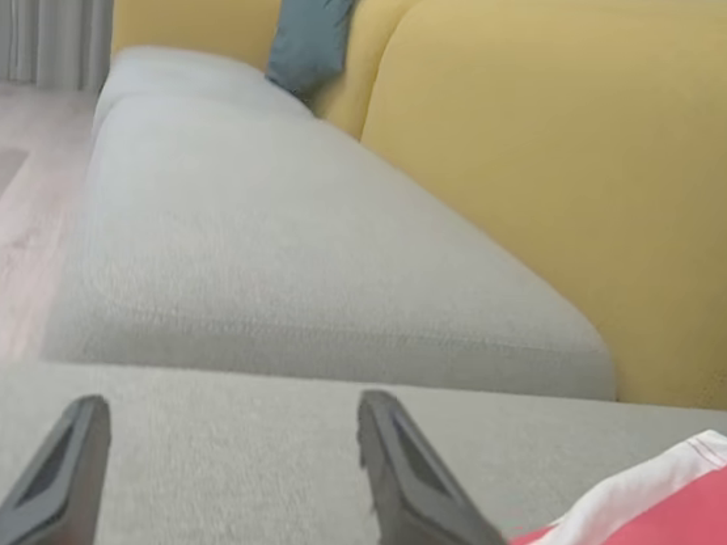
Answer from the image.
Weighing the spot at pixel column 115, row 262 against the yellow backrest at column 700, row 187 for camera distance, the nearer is the spot at pixel column 115, row 262.
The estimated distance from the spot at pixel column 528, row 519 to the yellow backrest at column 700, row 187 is 20.2 in.
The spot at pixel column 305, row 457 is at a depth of 12.4 in.
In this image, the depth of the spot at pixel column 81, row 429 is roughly 3.4 in.
